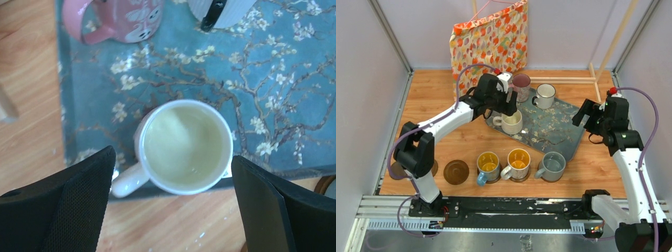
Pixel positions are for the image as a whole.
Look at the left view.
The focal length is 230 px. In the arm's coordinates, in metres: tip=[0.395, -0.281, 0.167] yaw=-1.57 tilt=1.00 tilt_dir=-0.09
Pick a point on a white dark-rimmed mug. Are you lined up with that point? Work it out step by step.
White dark-rimmed mug: at (236, 12)
Where the gripper would land if lowered vertically: (157, 155)
Gap right in the picture ≈ 0.088 m
Gap up in the picture ≈ 0.175 m
Picture right, in the arm's axes = (cos(yaw), sin(yaw)) = (cos(-1.57), sin(-1.57)) = (0.001, -1.000)
Picture up, in the arm's axes = (-sin(yaw), cos(yaw)) = (1.000, 0.001)
Move = gap right · picture right + gap up · picture up = 0.088 · (0.001, -1.000) + 0.175 · (1.000, 0.001) = (0.175, -0.088) m
Goal = tip + move = (0.395, -0.281) + (0.175, -0.088) = (0.570, -0.369) m
Length of the move = √(0.175² + (-0.088)²) = 0.196 m
Lined up (within 0.02 m)? 0.196 ≥ 0.02, so no
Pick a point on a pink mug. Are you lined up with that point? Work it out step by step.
Pink mug: at (120, 21)
Where the gripper would land if lowered vertically: (157, 155)
Gap right in the picture ≈ -0.047 m
Gap up in the picture ≈ 0.138 m
Picture right, in the arm's axes = (cos(yaw), sin(yaw)) = (cos(-1.57), sin(-1.57)) = (0.001, -1.000)
Picture up, in the arm's axes = (-sin(yaw), cos(yaw)) = (1.000, 0.001)
Move = gap right · picture right + gap up · picture up = -0.047 · (0.001, -1.000) + 0.138 · (1.000, 0.001) = (0.138, 0.047) m
Goal = tip + move = (0.395, -0.281) + (0.138, 0.047) = (0.533, -0.234) m
Length of the move = √(0.138² + 0.047²) = 0.146 m
Lined up (within 0.02 m)? 0.146 ≥ 0.02, so no
